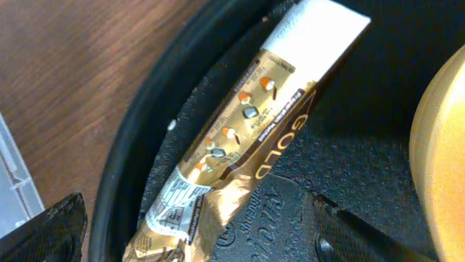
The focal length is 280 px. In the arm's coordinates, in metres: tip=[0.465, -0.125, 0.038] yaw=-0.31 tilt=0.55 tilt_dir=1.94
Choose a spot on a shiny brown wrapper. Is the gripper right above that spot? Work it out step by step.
Shiny brown wrapper: pixel (248, 137)
Spot straight below the gripper: (201, 199)
Error right in the picture ≈ 0.016 m
Error up in the picture ≈ 0.024 m
Picture right, in the arm's axes = (cos(yaw), sin(yaw)) = (cos(-0.31), sin(-0.31)) = (0.952, -0.305)
Picture up, in the arm's axes = (-sin(yaw), cos(yaw)) = (0.305, 0.952)
Move = error right · picture right + error up · picture up = 0.016 · (0.952, -0.305) + 0.024 · (0.305, 0.952) = (0.023, 0.018) m
New position = tip + move = (0.465, -0.125) + (0.023, 0.018) = (0.488, -0.107) m
Distance to move = √(0.023² + 0.018²) = 0.029 m
Lined up (within 0.02 m)? 0.029 ≥ 0.02, so no
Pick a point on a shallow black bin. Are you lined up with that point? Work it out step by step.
Shallow black bin: pixel (345, 160)
Spot straight below the gripper: (201, 199)
Error right in the picture ≈ 0.051 m
Error up in the picture ≈ 0.011 m
Picture right, in the arm's axes = (cos(yaw), sin(yaw)) = (cos(-0.31), sin(-0.31)) = (0.952, -0.305)
Picture up, in the arm's axes = (-sin(yaw), cos(yaw)) = (0.305, 0.952)
Move = error right · picture right + error up · picture up = 0.051 · (0.952, -0.305) + 0.011 · (0.305, 0.952) = (0.052, -0.005) m
New position = tip + move = (0.465, -0.125) + (0.052, -0.005) = (0.517, -0.130) m
Distance to move = √(0.052² + (-0.005)²) = 0.052 m
Lined up (within 0.02 m)? 0.052 ≥ 0.02, so no
